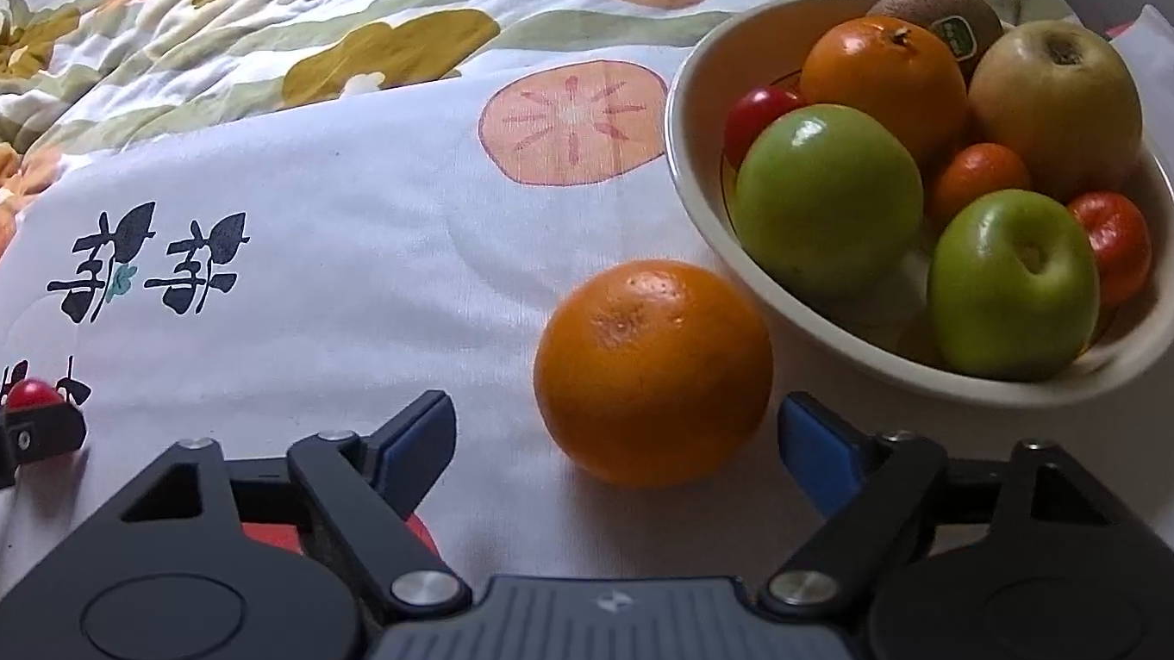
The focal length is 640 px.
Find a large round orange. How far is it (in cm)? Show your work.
Pixel: (653, 359)
Opposite edges: (569, 456), (736, 289)
Size in pixels = sqrt((736 - 569)**2 + (456 - 289)**2) = 236 px
True size ~ 5.6 cm
Distance = focal length * true size / size in pixels = 640 * 5.6 / 236 = 15.2 cm
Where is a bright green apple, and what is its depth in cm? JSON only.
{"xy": [1013, 274], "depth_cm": 13.6}
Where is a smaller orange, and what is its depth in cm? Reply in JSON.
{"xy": [983, 169], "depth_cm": 17.5}
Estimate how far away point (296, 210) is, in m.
0.240
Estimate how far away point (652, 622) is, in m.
0.053
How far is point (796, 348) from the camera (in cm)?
18.3
